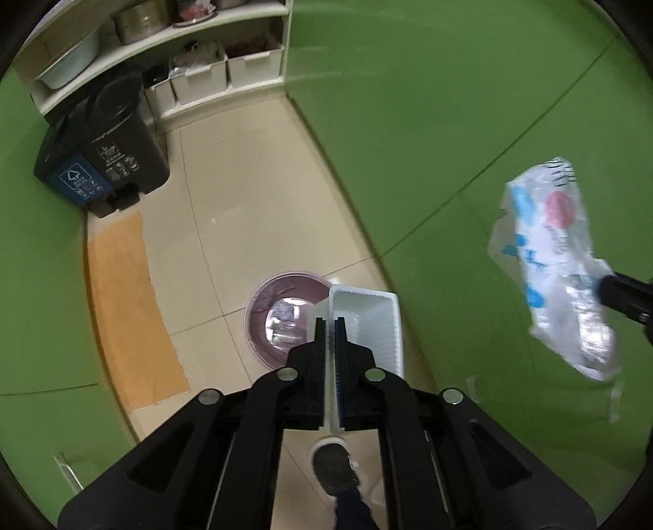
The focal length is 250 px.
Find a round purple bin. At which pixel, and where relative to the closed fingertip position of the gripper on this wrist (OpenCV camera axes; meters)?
[282, 314], offset (-0.106, 0.087, 0.461)

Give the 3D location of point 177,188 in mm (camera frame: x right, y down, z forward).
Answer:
(-501, -257, 714)

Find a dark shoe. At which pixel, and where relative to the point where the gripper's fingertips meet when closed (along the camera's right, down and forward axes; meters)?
[335,469], offset (0.025, 0.515, 0.375)

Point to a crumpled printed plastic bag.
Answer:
(551, 269)

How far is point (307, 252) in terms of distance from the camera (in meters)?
0.721

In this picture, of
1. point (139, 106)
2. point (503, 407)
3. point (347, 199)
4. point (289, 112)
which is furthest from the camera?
point (289, 112)

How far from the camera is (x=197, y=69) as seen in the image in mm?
589

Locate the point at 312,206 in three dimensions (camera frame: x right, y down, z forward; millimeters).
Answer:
(-42, -178, 761)

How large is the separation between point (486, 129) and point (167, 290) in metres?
0.814

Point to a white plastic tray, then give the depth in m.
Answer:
(374, 322), 0.165 m

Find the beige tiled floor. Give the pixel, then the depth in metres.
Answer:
[253, 196], 0.744 metres

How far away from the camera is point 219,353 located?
60.9cm

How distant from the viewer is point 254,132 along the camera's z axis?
81.1 cm

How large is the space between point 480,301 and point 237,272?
0.600m

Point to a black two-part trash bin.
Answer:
(106, 143)

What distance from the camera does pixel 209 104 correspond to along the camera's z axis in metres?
0.756

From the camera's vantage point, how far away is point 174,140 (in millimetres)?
760

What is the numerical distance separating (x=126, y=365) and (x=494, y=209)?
0.958 m

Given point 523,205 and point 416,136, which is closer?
point 523,205

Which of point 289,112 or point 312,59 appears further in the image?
point 289,112

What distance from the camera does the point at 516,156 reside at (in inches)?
8.46

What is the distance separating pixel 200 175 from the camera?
2.421 feet

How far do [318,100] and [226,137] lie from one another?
0.384 metres
